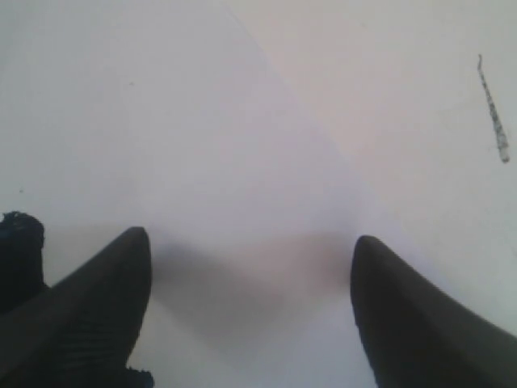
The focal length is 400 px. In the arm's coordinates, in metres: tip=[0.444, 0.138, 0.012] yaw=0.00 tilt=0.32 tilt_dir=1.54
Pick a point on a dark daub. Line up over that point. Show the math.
Dark daub: at (20, 242)
Spot straight below the gripper: (255, 276)
Error right in the picture ~ -0.072 m
Error up in the picture ~ 0.010 m
Picture right, in the arm's axes = (cos(yaw), sin(yaw)) = (cos(0.00), sin(0.00)) = (1.000, 0.000)
Picture up, in the arm's axes = (-sin(yaw), cos(yaw)) = (0.000, 1.000)
Move = error right * picture right + error up * picture up = -0.072 * (1.000, 0.000) + 0.010 * (0.000, 1.000) = (-0.072, 0.010) m
Goal = tip + move = (0.444, 0.138) + (-0.072, 0.010) = (0.372, 0.148) m
Distance to move = sqrt((-0.072)**2 + 0.010**2) = 0.073 m
Lined up already (within 0.02 m)? 0.073 >= 0.02, so no
